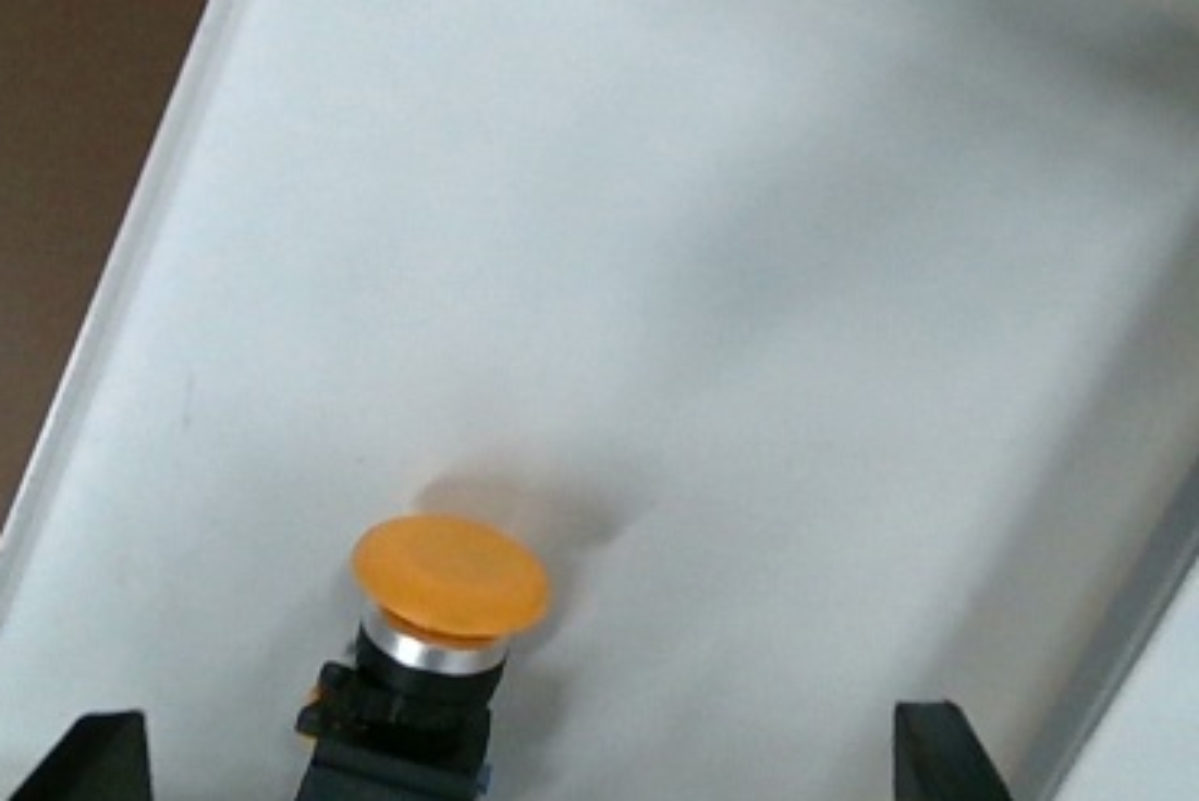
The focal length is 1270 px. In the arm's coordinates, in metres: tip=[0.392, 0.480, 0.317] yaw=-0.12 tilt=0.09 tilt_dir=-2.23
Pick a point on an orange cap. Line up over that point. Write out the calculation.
Orange cap: at (442, 573)
Spot straight below the gripper: (570, 463)
Error right in the picture ≈ -0.023 m
Error up in the picture ≈ -0.013 m
Picture right, in the arm's axes = (cos(yaw), sin(yaw)) = (cos(-0.12), sin(-0.12)) = (0.993, -0.120)
Picture up, in the arm's axes = (-sin(yaw), cos(yaw)) = (0.120, 0.993)
Move = error right · picture right + error up · picture up = -0.023 · (0.993, -0.120) + (-0.013) · (0.120, 0.993) = (-0.024, -0.010) m
Goal = tip + move = (0.392, 0.480) + (-0.024, -0.010) = (0.368, 0.470) m
Length of the move = √((-0.024)² + (-0.010)²) = 0.026 m
Lined up before moving (within 0.02 m)? 0.026 ≥ 0.02, so no
